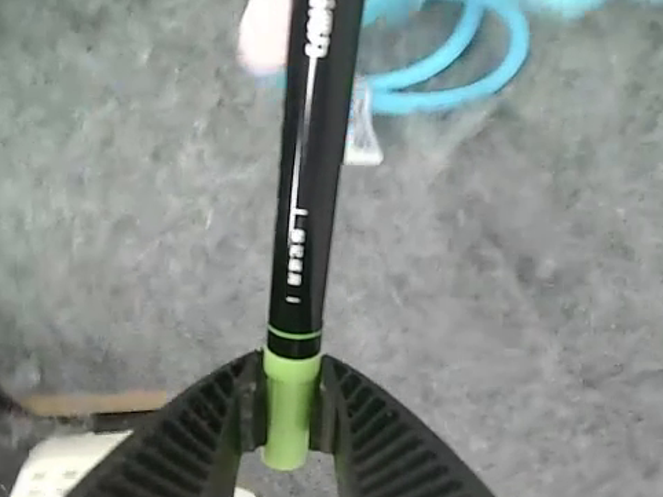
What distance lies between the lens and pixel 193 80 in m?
0.190

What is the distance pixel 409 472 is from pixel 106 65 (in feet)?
0.497

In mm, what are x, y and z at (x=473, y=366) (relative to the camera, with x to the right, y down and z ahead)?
(52, 43, 226)

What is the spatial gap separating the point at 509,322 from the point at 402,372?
0.139ft

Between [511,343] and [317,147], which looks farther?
[511,343]

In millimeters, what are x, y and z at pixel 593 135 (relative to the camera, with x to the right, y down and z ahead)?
(83, -36, 199)

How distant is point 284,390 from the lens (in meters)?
0.116

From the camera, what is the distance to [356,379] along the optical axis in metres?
0.120

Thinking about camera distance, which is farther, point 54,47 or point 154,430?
point 54,47

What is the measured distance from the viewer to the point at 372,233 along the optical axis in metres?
0.209

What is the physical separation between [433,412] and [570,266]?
0.239 ft

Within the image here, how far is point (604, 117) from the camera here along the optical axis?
198mm

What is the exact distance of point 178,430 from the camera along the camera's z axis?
0.097m

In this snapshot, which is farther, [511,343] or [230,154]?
[511,343]

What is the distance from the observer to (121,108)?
0.633 feet

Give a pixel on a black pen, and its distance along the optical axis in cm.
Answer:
(310, 179), 9.9 cm

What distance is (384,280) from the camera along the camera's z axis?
21.5 centimetres

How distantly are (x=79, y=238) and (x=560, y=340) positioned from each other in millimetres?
171
